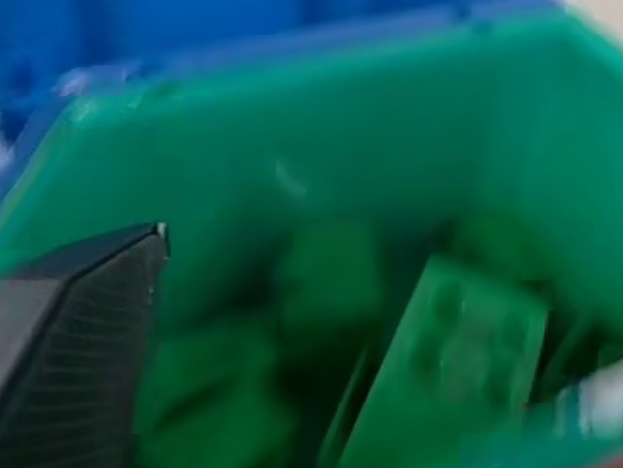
46 cm: is the point at x=516, y=240 farther than that from the camera? Reply YES or NO.
Answer: NO
Find the distance between the green block at x=449, y=353 and the camera.
Answer: Approximately 17.7 cm.
Can you tell how far the point at x=242, y=440 is from the camera?
Answer: The depth is 18.0 cm.
